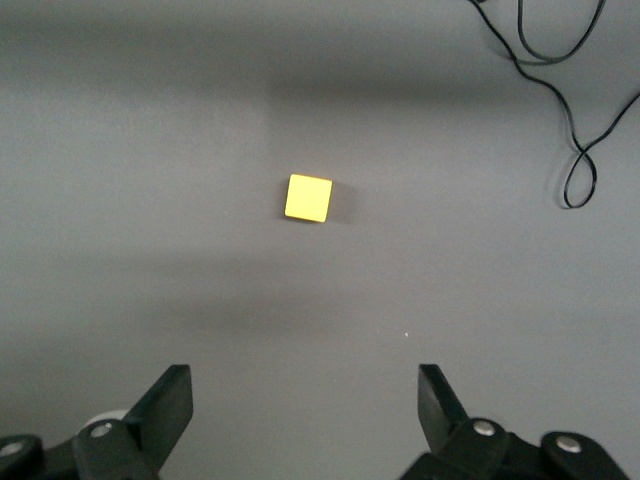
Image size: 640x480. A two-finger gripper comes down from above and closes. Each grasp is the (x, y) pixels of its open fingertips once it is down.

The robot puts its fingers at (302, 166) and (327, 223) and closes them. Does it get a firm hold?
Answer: Yes

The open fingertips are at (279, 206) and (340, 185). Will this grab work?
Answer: Yes

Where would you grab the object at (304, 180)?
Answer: [[282, 191], [337, 201]]

